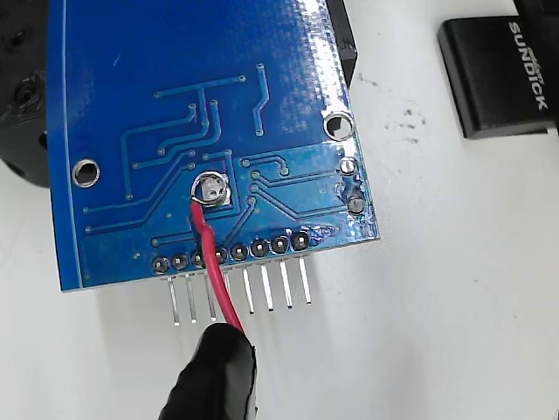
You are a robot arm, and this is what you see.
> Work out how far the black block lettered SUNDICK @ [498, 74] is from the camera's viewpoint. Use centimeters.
~23.5 cm
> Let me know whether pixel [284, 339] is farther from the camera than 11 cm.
Yes
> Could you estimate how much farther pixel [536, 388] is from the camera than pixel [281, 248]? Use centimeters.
~7.1 cm
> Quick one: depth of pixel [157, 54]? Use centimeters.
~16.6 cm
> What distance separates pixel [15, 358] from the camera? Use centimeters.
~22.2 cm
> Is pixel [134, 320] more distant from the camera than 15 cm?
Yes
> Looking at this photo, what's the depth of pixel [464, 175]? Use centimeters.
~24.1 cm
